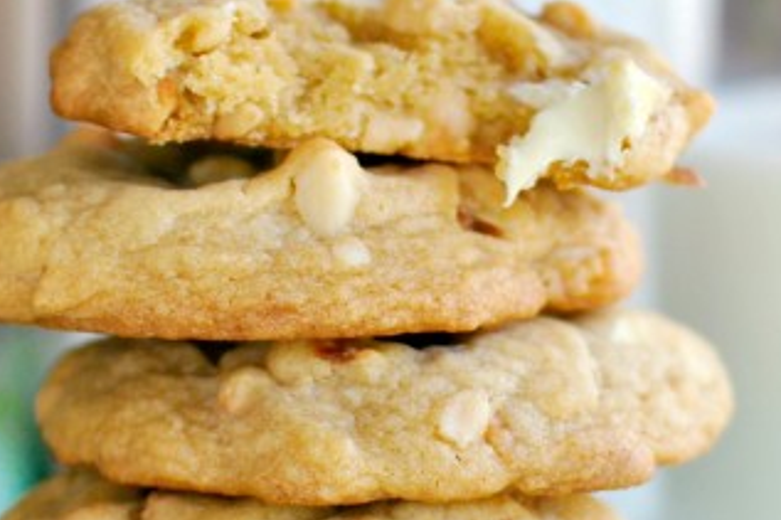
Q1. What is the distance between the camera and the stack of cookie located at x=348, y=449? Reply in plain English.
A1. It's about 39.6 cm away.

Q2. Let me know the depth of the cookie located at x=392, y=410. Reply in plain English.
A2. Close to 40.0 cm.

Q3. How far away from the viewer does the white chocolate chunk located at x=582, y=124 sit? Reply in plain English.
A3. Around 40.5 cm.

